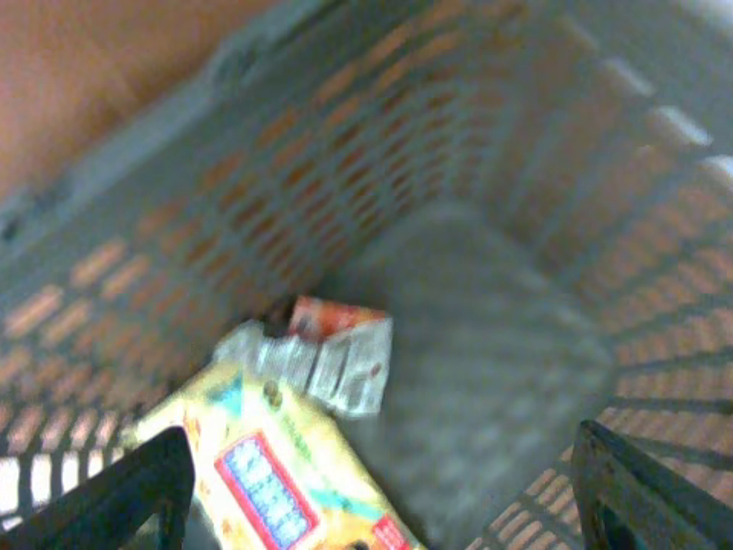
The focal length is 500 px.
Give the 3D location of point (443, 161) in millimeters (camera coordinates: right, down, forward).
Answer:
(62, -91, 396)

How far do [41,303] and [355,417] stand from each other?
0.247 m

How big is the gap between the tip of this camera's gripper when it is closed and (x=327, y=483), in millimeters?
297

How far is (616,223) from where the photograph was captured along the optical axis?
30.3cm

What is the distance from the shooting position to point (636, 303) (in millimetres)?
335

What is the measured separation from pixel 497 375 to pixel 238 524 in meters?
0.229

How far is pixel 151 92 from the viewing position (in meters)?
0.342

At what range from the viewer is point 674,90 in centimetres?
21.3

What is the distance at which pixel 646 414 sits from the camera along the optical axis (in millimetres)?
336

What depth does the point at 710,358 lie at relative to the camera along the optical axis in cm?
28.7

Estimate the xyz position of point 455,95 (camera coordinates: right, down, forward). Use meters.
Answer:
(0.059, -0.117, 0.321)

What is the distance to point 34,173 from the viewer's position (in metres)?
0.335

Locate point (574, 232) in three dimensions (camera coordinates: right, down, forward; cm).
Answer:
(14.8, -3.0, 34.7)

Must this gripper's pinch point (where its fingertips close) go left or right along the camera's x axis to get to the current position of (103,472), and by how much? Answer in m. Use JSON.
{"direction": "left", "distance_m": 0.042}

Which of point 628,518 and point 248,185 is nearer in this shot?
point 628,518

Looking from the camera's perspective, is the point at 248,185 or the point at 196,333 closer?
the point at 248,185

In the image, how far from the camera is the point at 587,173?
0.296 metres

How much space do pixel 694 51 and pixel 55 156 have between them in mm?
369

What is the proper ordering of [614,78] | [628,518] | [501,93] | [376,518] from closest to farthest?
[628,518], [614,78], [501,93], [376,518]

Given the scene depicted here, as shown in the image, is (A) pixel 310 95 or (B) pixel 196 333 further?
(B) pixel 196 333

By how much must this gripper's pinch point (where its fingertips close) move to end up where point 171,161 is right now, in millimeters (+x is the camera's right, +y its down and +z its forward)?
(-90, -85, 132)

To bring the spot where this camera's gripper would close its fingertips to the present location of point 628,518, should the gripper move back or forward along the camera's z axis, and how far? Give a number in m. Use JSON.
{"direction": "back", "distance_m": 0.023}

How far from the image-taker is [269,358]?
0.389 m

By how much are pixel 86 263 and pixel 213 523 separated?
218mm

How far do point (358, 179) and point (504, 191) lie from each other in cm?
12.5

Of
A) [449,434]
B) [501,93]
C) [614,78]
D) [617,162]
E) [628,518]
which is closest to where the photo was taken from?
[628,518]

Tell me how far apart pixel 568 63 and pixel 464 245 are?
0.211 m
